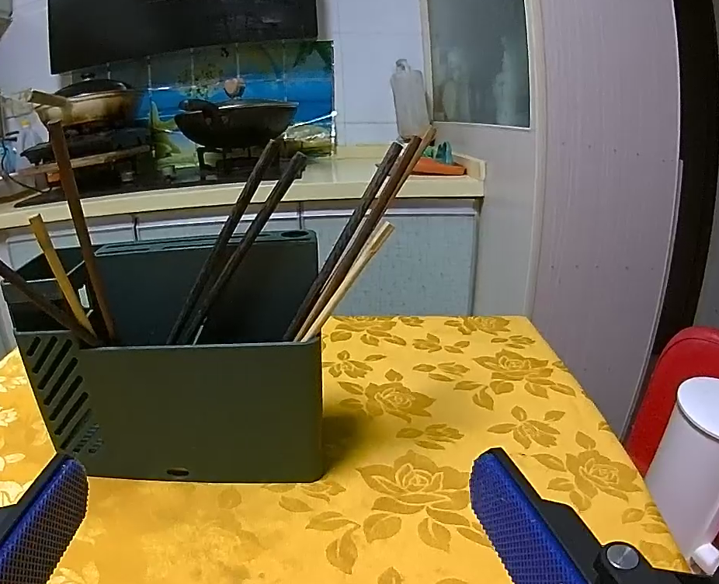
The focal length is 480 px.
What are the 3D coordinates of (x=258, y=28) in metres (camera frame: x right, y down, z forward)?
(-0.257, -0.764, 1.203)

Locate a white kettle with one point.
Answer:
(710,469)

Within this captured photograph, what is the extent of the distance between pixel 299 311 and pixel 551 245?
0.59 meters

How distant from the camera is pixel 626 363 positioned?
2.807ft

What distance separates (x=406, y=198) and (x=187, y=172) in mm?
578

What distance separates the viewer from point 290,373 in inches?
11.14

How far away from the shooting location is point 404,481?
1.052ft

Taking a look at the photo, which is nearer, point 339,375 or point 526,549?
point 526,549

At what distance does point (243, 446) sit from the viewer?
0.30 m

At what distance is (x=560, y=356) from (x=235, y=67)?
1.22m

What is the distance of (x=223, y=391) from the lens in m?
0.28

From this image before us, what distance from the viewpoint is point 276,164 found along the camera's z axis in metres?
1.21

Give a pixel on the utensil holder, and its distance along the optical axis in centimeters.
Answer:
[198, 415], 28.8 centimeters

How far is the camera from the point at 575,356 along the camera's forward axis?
83.8 cm

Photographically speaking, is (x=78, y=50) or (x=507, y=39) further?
(x=78, y=50)

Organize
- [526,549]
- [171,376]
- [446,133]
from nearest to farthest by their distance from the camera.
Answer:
[526,549] < [171,376] < [446,133]

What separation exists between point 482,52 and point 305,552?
99.0 centimetres

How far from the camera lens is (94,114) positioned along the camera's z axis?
103.0 centimetres

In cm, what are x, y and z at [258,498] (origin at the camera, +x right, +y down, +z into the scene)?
(-6.6, 14.1, 29.9)
